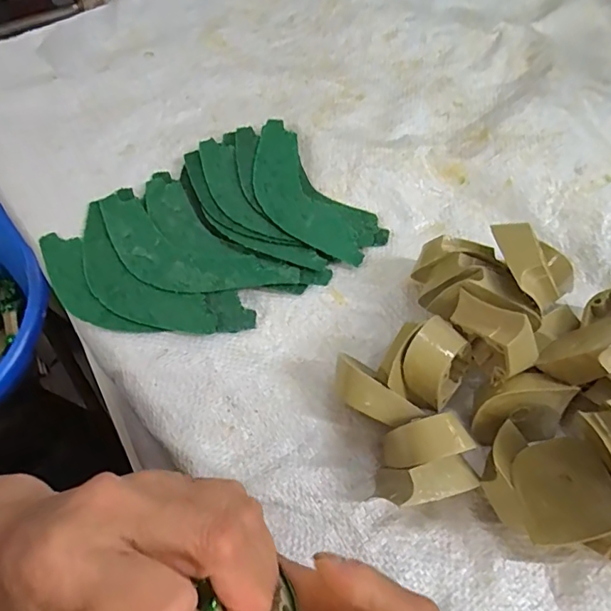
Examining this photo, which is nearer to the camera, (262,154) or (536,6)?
(262,154)

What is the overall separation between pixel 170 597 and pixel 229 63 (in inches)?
16.31

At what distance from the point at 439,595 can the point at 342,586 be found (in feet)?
0.35

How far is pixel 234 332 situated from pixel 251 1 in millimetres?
360

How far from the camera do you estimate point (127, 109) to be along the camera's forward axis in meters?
0.40

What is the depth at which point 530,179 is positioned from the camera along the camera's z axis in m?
0.36

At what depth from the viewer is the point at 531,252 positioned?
0.843 feet

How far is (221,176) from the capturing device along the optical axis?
358 millimetres

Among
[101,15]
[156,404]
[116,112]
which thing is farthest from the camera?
[101,15]

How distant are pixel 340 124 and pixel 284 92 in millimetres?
60

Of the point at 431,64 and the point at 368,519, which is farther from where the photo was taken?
the point at 431,64

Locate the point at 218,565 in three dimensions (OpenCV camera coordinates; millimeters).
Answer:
(-27, 81, 152)

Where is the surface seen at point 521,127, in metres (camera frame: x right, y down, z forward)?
(0.170, -0.140, 0.382)

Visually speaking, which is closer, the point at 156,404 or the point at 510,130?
the point at 156,404

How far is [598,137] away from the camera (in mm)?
384

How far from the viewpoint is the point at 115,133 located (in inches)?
15.17

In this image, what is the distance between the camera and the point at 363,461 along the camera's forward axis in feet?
0.92

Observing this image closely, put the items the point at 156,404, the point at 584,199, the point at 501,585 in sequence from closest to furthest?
the point at 501,585 < the point at 156,404 < the point at 584,199

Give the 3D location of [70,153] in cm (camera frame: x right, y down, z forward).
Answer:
(-18.1, -11.7, 37.5)

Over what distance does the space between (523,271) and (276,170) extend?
0.19 metres

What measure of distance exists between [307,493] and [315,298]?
123 mm

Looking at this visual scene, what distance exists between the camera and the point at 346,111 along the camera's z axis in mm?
403

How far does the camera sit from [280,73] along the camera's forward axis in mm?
424
